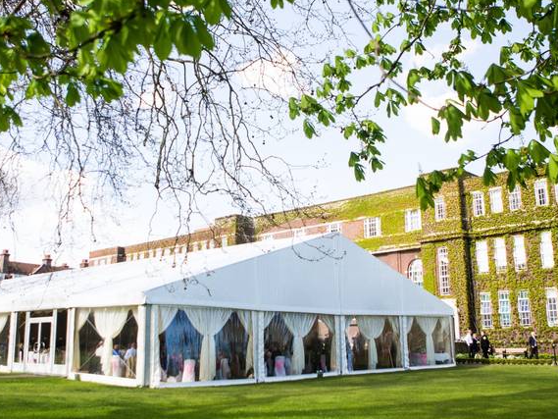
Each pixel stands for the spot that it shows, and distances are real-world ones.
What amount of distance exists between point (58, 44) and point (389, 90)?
2.92 meters

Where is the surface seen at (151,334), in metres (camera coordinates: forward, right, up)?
(14.74, -3.20, -3.10)

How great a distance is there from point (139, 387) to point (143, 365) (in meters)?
0.51

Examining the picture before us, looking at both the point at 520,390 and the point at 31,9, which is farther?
the point at 520,390

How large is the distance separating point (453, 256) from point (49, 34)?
109 ft

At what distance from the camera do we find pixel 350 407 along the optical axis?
11.1 metres

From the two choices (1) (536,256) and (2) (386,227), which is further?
(2) (386,227)

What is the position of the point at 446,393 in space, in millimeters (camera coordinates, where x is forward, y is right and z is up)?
(13652, 3828, -4191)

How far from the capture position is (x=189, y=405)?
1128cm

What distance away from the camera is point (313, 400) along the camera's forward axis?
12170 mm

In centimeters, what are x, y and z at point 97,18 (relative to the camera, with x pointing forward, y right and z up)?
(232, -75, 79)

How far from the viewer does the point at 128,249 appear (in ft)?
186

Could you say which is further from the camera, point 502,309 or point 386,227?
point 386,227

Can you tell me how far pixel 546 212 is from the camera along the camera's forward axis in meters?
32.4

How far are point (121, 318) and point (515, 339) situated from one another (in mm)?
24926

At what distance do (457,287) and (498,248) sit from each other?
3.36 metres

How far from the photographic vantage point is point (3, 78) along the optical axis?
3020 millimetres

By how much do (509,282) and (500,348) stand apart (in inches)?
148

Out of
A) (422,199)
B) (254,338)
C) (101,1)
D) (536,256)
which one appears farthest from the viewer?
(536,256)

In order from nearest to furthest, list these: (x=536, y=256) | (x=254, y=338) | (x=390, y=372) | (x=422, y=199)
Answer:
(x=422, y=199) → (x=254, y=338) → (x=390, y=372) → (x=536, y=256)

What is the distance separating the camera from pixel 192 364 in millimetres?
15485

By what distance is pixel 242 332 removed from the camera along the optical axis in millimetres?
16971

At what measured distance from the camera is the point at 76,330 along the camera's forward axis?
54.7 feet
